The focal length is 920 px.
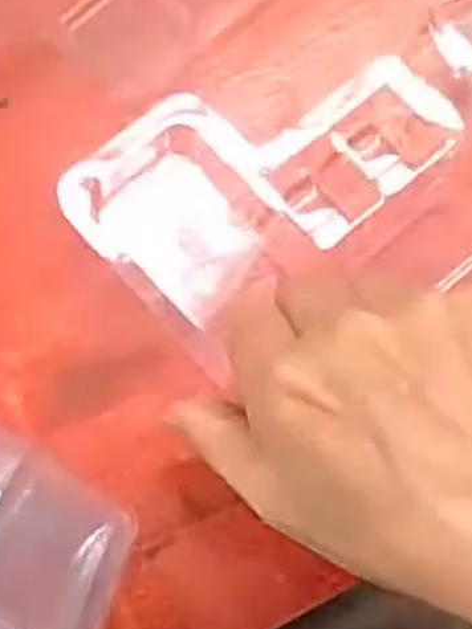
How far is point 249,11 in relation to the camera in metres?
0.386

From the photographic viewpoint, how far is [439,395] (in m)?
0.240

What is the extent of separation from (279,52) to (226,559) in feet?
0.650

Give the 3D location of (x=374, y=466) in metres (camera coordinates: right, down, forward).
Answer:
(0.035, 0.039, 0.236)

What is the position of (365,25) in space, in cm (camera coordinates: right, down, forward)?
(4.8, -10.8, 38.6)

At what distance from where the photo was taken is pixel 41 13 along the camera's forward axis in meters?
0.373

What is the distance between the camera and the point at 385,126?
1.223 ft

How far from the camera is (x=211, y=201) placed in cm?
34.9

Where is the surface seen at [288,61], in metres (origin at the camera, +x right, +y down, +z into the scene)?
(0.019, -0.095, 0.382)

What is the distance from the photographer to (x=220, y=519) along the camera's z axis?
1.056 feet

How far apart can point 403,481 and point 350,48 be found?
206mm

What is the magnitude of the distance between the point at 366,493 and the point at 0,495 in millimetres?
126

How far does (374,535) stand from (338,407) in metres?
0.035

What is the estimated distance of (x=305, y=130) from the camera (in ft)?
1.173

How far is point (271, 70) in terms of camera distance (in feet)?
1.247

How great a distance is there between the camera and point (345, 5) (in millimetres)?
389
